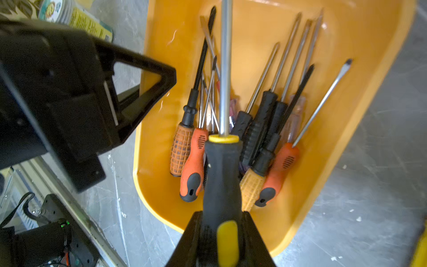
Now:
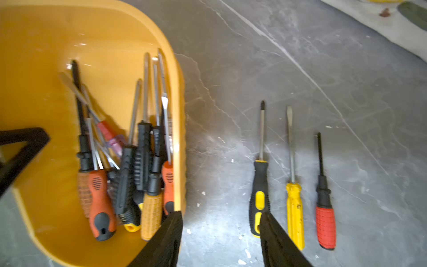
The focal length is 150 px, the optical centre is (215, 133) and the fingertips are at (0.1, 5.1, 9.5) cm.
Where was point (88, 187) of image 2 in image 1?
[187, 143]
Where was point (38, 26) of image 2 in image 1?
out of view
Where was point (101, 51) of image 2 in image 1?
[248, 1]
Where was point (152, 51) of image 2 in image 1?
[309, 11]
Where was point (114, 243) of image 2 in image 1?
[194, 207]
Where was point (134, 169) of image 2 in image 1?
[248, 140]
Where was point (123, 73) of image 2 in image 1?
[262, 31]
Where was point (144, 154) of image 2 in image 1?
[263, 127]
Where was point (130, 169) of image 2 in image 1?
[242, 138]
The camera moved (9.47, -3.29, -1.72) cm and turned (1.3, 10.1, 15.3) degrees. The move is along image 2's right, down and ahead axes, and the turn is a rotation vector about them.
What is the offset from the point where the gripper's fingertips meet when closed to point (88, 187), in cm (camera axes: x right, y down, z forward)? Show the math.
Match in image 1: (187, 143)
Lens distortion: small
Without the rotation = (187, 143) rotated by (-1.3, -10.1, -15.3) degrees = (163, 158)
Disparity in x = 163 − 88 = 75 px
Pixels from centre = 163 − 215 = -52 px
Depth = (focal length × move right − pixels from centre × move ahead) ÷ disparity = (150 × 9.47 − (-52) × (-1.72)) ÷ 75 = (1420.5 − 89.44) ÷ 75 = 1331.06 ÷ 75 = 17.7 cm
Right of the camera ≈ -15.1 cm
Down from the camera ≈ 5.9 cm
Offset = (right, down, depth) − fingertips = (-15.1, 5.9, 17.7) − (0.1, 5.1, 9.5) = (-15.2, 0.8, 8.2) cm
Is that point where the fingertips would close? no
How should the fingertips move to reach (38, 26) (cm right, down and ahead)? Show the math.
Match in image 1: out of view, so can't triangulate
Depth ≈ 13.4 cm
Right of the camera ≈ -15.9 cm
Down from the camera ≈ -8.9 cm
Offset = (right, down, depth) − fingertips = (-15.9, -8.9, 13.4) − (0.1, 5.1, 9.5) = (-16.0, -14.0, 3.9) cm
Is that point where the fingertips would close? no
